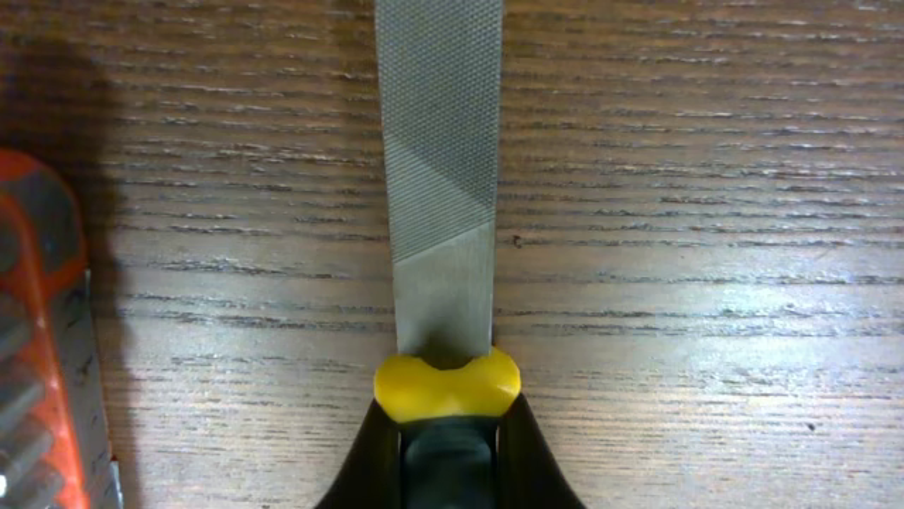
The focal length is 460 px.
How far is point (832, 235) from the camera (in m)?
0.079
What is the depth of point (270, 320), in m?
0.087
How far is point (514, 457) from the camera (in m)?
0.063
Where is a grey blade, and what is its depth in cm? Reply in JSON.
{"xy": [438, 34], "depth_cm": 6.0}
